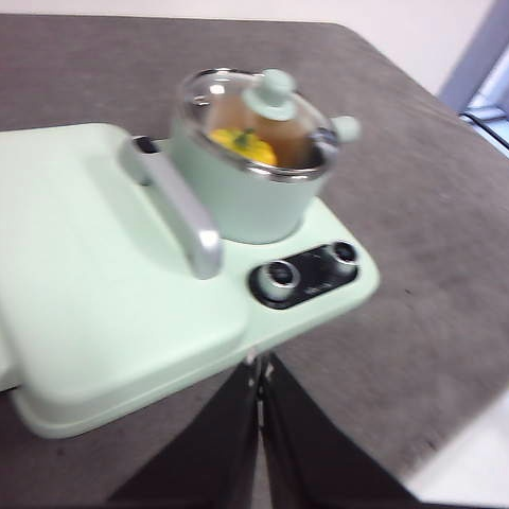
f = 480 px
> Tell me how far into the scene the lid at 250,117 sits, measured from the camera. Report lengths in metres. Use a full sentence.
Along the camera's viewing axis, the lid at 250,117 is 0.441 m out.
